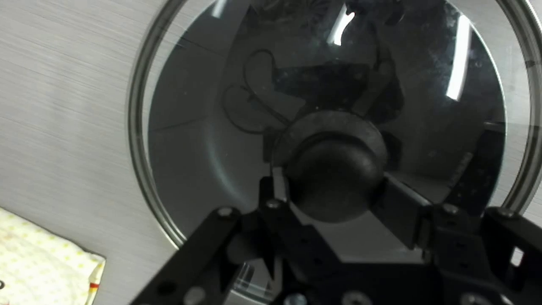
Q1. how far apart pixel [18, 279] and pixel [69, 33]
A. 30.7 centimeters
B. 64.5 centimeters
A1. A

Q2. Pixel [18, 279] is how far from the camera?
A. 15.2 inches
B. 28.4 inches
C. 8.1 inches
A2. A

